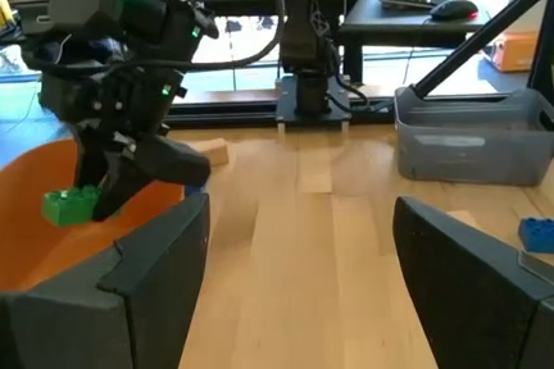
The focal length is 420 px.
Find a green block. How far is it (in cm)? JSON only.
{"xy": [69, 204], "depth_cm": 37.1}
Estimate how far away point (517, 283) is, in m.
0.062
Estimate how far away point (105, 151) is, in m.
0.370
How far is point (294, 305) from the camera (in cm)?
38.9
